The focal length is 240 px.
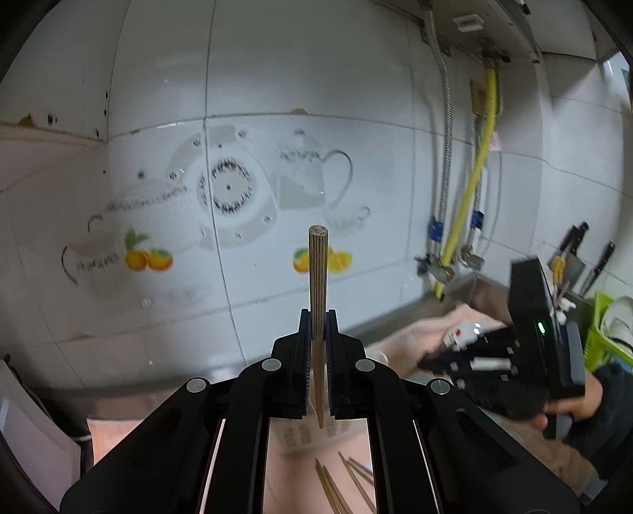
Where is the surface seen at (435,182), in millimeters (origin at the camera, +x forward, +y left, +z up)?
(422, -228, 143)

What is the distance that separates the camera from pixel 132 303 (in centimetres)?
24.7

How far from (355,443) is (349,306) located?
0.818ft

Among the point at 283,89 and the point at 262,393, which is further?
the point at 283,89

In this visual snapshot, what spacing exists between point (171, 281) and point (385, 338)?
0.403m

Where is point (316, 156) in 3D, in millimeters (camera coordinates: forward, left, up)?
(301, 3, 129)

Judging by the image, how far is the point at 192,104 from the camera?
0.682 ft

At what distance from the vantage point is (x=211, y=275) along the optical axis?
0.953ft

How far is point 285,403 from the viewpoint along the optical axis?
6.6 cm

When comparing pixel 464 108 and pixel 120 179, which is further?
pixel 464 108

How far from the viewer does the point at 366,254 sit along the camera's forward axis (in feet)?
1.306

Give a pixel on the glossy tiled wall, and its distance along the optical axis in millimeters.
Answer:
[277,99], 250 millimeters

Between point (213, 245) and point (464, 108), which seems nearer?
point (213, 245)

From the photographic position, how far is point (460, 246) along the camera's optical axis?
498 mm

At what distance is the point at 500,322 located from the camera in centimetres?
49.9

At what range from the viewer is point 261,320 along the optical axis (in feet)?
1.145

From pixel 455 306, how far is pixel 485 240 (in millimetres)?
206

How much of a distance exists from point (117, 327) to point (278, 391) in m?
0.324
